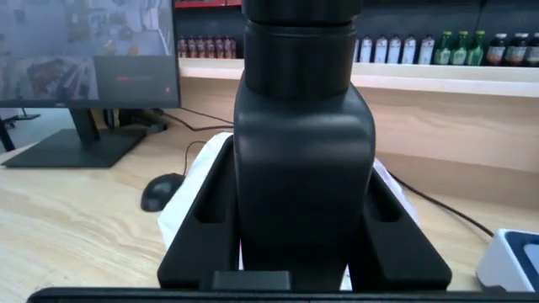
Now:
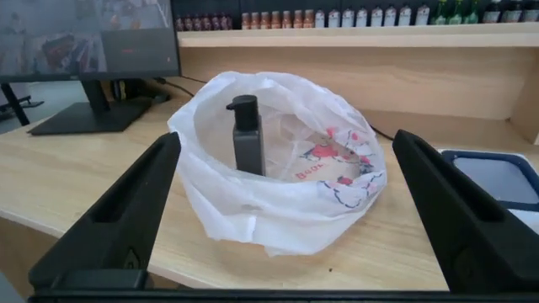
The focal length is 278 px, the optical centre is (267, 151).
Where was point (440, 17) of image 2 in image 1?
[445, 49]
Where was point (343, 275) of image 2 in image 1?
out of view
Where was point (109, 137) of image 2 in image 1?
[95, 175]
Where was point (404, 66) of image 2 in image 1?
[430, 108]
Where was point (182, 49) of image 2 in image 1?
[183, 78]
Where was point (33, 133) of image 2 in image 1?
[8, 165]
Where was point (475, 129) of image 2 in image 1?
[514, 183]
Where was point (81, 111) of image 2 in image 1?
[66, 140]
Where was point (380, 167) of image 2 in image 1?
hidden
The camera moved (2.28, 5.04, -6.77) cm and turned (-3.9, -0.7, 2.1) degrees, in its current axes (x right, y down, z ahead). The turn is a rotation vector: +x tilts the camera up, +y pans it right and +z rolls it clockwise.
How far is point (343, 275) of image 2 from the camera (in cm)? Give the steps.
Same point in image 1: out of view, so can't triangulate
Estimated depth ≈ 28.1 cm
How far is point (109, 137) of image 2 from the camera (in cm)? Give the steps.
Same point in image 1: (95, 175)
Lens distortion: small
Without the rotation = (95, 175) rotated by (3.9, 0.7, -2.1) degrees = (101, 162)
Parallax in y = 162 - 137 = 25 px
Pixels from centre = 162 - 151 = 11 px
Depth = (focal length * move down - pixels from centre * move ahead) / parallax = (278 * 5.04 - 11 * (-6.77)) / 25 = (1401.12 - (-74.47)) / 25 = 1475.59 / 25 = 59.0 cm
